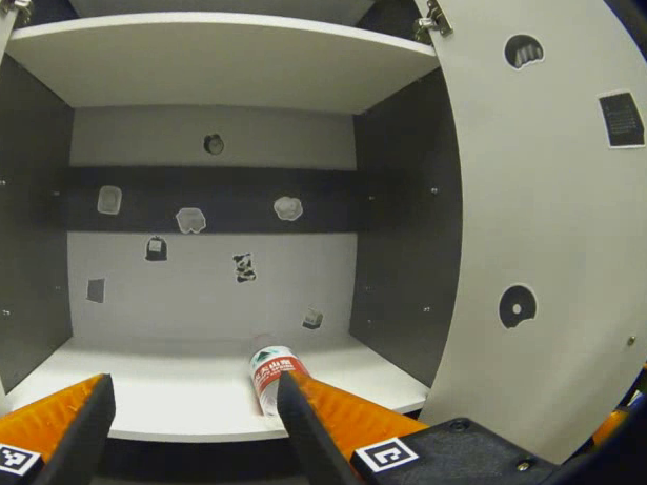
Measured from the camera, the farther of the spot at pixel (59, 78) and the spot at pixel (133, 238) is the spot at pixel (133, 238).
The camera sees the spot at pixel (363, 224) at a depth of 24 inches.
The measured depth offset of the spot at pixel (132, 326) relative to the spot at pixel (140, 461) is 5 inches.
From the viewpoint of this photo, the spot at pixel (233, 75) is 15 inches away.
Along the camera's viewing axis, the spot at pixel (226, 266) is 21 inches out.
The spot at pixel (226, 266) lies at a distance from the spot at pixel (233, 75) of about 13 inches.
